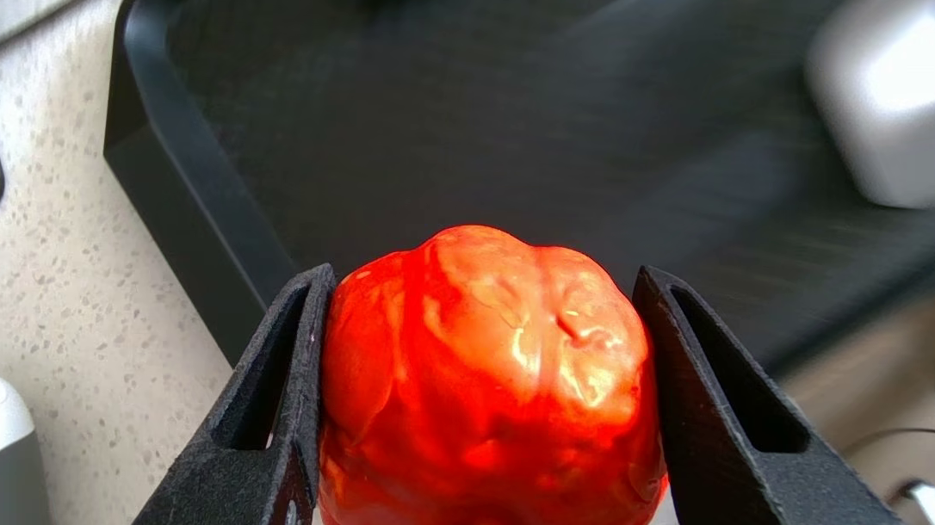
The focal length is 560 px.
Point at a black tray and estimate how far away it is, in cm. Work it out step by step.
Pixel: (589, 117)
Opposite edges: (121, 182), (851, 182)
Apparent size = 851 - 121 = 730 px
Actual size: about 31.8 cm
Distance from the camera = focal length * actual size / apparent size = 560 * 31.8 / 730 = 24.4 cm
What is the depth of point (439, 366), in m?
0.086
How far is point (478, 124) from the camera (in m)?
0.251
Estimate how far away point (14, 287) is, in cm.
25.9
